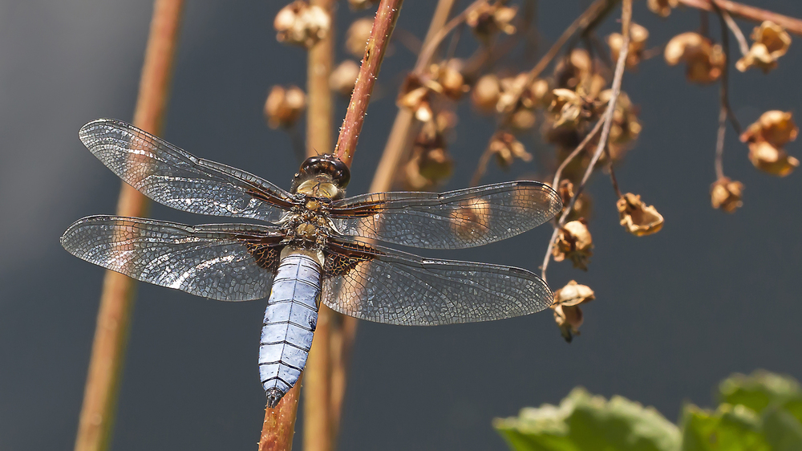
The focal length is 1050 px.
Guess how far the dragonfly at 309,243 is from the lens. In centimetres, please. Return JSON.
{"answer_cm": 14.6}

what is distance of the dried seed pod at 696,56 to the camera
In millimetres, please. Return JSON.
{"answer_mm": 163}

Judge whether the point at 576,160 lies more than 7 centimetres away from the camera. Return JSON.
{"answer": true}

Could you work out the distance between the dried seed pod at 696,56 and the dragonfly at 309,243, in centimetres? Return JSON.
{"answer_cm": 6.7}

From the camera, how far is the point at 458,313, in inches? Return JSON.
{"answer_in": 5.7}

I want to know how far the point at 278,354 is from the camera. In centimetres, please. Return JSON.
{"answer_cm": 13.3}

